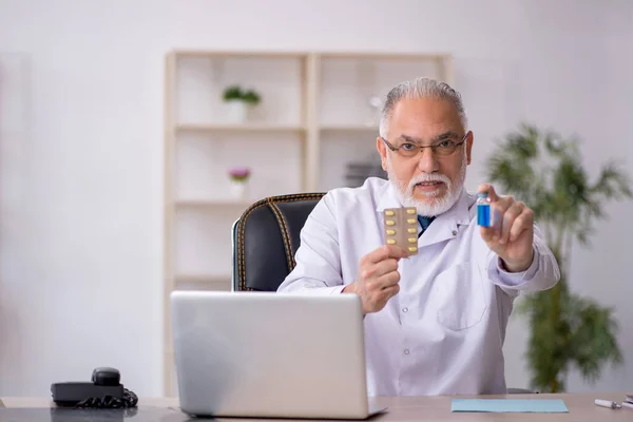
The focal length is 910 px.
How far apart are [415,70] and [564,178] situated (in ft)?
3.39

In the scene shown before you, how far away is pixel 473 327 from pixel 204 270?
2869mm

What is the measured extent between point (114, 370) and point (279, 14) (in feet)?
11.2

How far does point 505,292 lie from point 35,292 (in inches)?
127

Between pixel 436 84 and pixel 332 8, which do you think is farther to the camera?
pixel 332 8

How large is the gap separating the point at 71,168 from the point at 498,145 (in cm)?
226

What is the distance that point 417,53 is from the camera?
185 inches

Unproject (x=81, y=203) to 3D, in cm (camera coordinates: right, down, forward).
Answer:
(-123, -4, 477)

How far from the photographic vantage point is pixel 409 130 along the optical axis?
2.22 metres

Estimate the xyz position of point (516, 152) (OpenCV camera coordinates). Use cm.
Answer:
(101, -30, 460)

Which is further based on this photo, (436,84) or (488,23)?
(488,23)

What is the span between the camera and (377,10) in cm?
493

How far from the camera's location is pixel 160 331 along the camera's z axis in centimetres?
483

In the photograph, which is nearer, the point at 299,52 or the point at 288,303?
the point at 288,303

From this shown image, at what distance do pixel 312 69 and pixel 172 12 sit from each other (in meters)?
0.83

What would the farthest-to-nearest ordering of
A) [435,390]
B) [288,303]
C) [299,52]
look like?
[299,52]
[435,390]
[288,303]

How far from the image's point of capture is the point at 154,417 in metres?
1.58

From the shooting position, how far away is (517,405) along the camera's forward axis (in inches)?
64.0

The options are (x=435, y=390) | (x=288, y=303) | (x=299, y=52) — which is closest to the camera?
(x=288, y=303)

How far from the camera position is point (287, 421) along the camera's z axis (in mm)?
1490

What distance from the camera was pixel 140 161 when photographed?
15.8 feet

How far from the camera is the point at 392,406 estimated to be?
1.64m

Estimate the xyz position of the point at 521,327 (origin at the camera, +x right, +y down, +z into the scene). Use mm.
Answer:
(1127, 640, 5000)
